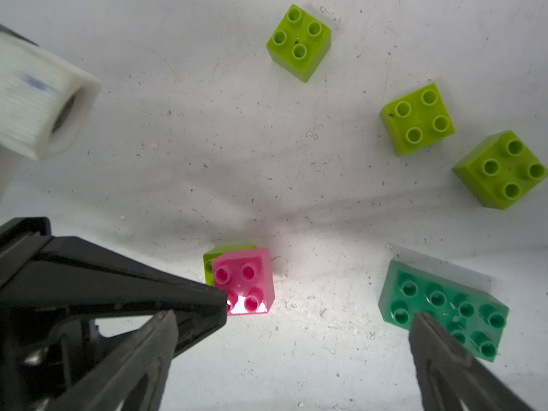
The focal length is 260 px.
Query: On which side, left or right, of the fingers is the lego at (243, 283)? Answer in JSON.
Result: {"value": "left"}
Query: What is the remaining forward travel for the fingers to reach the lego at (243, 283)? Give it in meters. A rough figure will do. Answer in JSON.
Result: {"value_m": 0.05}
